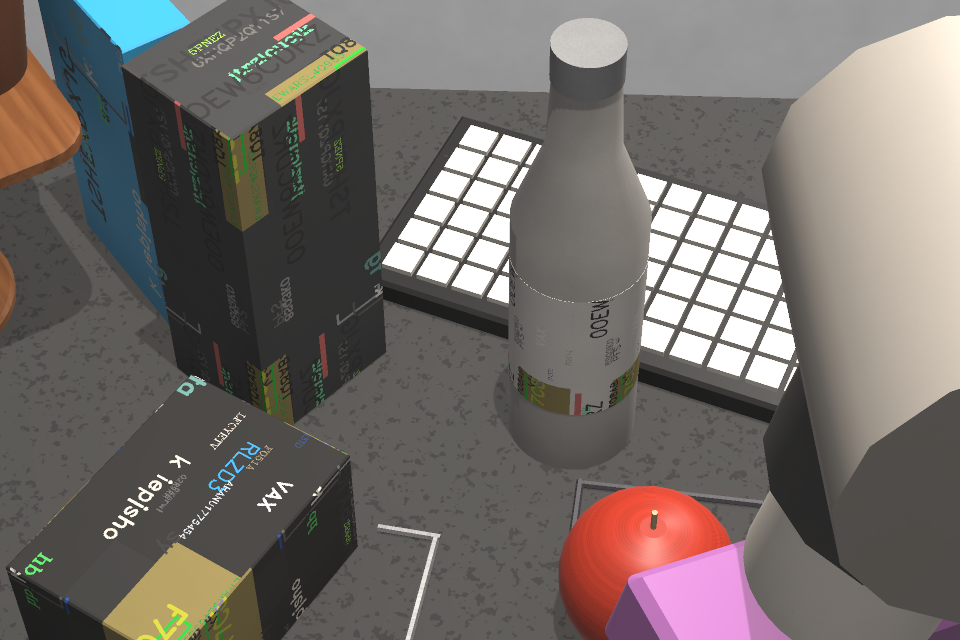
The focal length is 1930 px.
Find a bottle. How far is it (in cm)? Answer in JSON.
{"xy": [578, 263], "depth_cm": 79.6}
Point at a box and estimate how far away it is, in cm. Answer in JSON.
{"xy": [262, 201], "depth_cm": 80.4}
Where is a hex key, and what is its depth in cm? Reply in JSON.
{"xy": [614, 487], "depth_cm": 88.8}
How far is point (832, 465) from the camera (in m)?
0.454
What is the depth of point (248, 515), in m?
0.799
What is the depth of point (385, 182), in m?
1.028
